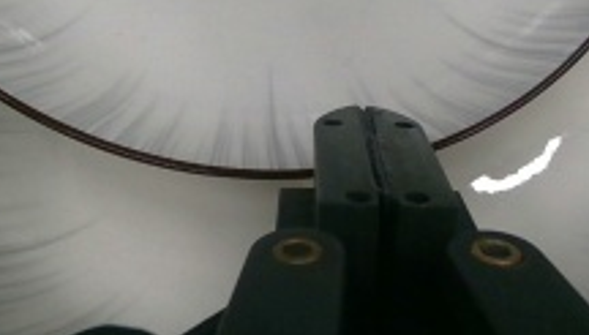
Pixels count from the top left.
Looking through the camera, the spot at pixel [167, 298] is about 12.6 cm away.
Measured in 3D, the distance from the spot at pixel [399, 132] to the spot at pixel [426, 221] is 2.5 cm.
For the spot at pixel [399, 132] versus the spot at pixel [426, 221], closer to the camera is the spot at pixel [426, 221].
